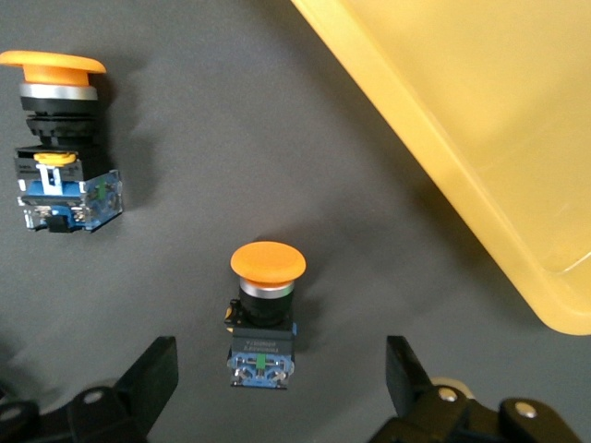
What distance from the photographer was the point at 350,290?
21.6 centimetres

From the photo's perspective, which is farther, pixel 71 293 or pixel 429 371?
pixel 429 371

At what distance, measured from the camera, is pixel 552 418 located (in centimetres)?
9.2

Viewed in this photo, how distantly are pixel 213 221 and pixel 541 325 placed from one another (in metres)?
0.21

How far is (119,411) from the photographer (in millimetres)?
96

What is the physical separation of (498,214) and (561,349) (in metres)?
0.13

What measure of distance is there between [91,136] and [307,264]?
0.424 ft

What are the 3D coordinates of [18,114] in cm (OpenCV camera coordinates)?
(-14.4, -5.5, 18.1)

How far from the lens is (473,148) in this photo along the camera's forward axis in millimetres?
190

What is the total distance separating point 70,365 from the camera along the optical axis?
226 mm

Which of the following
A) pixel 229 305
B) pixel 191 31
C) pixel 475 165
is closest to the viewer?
pixel 191 31

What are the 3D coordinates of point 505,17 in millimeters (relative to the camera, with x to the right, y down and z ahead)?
(101, -100, 172)

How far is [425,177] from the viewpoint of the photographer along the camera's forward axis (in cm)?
19.6

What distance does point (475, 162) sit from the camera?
7.56 inches

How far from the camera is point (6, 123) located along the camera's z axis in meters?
0.18

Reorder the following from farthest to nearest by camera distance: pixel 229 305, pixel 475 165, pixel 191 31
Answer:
pixel 229 305, pixel 475 165, pixel 191 31

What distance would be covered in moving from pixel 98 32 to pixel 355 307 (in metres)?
0.20

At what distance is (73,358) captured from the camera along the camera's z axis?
22.4 cm

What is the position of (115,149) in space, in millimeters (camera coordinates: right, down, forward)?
(-96, -39, 188)

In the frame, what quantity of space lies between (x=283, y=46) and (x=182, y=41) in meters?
0.05

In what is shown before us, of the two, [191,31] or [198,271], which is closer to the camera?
[191,31]

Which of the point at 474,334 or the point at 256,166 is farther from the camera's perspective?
the point at 474,334

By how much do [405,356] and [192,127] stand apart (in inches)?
5.79
